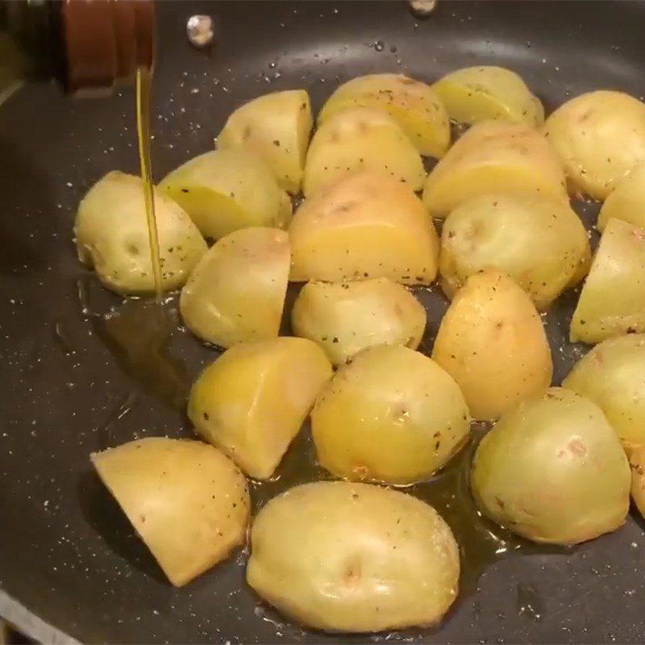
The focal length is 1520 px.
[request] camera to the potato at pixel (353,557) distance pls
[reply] 39.9 centimetres.
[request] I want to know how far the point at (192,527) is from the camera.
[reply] 41.0 centimetres.
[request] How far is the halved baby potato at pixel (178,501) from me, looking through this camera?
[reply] 41.0 centimetres.
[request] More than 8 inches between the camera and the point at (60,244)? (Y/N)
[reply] Y.
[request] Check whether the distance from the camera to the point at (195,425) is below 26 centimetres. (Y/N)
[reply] N.
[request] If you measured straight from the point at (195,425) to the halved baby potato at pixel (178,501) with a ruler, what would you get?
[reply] 3.8 centimetres.
